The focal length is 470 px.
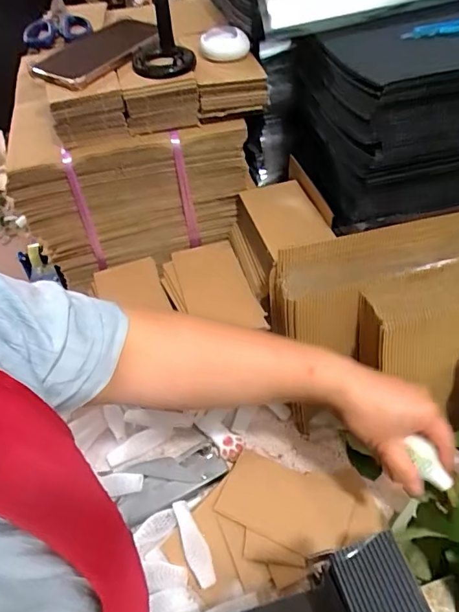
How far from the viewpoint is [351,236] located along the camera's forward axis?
48.2 centimetres

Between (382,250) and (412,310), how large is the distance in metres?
0.072

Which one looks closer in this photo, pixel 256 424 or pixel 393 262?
pixel 393 262

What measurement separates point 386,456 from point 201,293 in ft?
0.893

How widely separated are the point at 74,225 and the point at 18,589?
44.4cm

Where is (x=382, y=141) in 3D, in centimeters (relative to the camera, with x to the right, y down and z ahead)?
(13.7, -14.8, 41.3)

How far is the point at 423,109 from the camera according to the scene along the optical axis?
41.4cm

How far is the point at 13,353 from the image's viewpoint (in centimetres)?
27.5

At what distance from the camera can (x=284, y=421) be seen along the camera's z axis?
60.7 centimetres

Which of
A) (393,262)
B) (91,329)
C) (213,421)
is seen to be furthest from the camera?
(213,421)

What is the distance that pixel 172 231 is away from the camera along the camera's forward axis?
0.622 metres

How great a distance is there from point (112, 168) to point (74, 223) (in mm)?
87

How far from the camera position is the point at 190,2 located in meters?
0.643

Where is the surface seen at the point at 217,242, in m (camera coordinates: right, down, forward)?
(-0.017, -0.089, 0.650)

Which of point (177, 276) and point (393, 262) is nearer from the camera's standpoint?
point (393, 262)

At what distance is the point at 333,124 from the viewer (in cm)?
48.0

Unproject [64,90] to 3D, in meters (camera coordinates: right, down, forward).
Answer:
(-0.168, -0.219, 0.469)

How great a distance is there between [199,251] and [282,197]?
132mm

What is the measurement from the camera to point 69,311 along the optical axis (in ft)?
1.055

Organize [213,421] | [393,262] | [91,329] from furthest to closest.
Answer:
[213,421]
[393,262]
[91,329]

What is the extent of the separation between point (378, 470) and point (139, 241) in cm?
41.3

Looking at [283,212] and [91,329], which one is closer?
[91,329]

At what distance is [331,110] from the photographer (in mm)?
480
